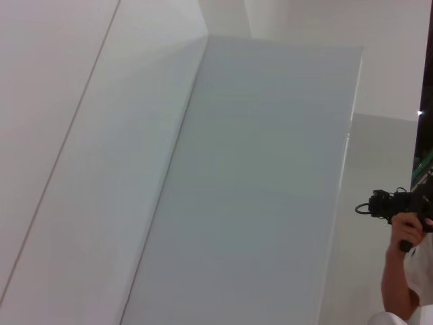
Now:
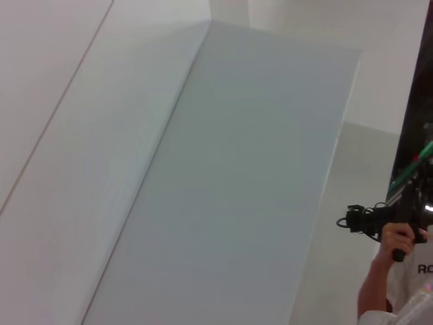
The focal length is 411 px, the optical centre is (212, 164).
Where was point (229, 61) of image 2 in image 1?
[231, 74]
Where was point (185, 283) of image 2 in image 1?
[208, 300]
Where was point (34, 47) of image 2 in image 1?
[32, 97]
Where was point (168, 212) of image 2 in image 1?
[184, 231]
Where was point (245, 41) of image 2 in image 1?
[244, 52]
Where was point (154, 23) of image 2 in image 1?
[150, 49]
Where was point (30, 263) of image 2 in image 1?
[53, 300]
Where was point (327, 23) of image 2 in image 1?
[331, 15]
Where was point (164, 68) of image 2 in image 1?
[165, 90]
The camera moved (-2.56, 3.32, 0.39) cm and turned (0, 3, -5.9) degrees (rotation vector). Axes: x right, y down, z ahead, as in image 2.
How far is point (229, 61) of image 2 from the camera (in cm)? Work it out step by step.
In image 1: (231, 74)
Lens distortion: small
Corrected for the turn = (231, 74) rotated by (0, -3, 5.9) degrees = (219, 75)
Shift in y = 75 - 61 = 14 px
Pixels from centre = 75 - 164 = -89 px
Depth = (focal length * move down - pixels from centre * move ahead) / shift = (411 * 3.32 - (-89) * 0.39) / 14 = (1364.52 - (-34.71)) / 14 = 1399.23 / 14 = 99.9 cm
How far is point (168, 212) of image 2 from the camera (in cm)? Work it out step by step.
In image 1: (184, 231)
Lens distortion: small
Corrected for the turn = (184, 231) rotated by (0, -3, 5.9) degrees = (156, 227)
Shift in y = 227 - 212 = 15 px
Pixels from centre = 227 - 164 = 63 px
Depth = (focal length * move down - pixels from centre * move ahead) / shift = (411 * 3.32 - 63 * 0.39) / 15 = (1364.52 - 24.57) / 15 = 1339.95 / 15 = 89.3 cm
